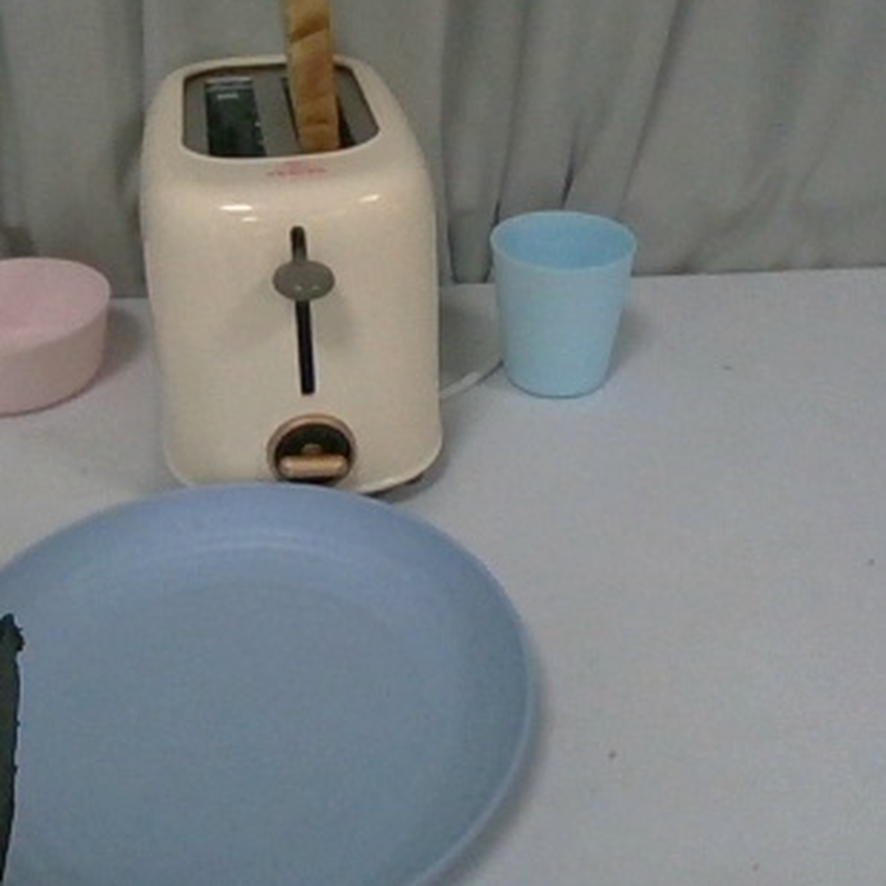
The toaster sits 46.6 cm from the camera.
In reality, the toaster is 12.3 cm wide.
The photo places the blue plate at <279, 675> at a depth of 44.6 cm.
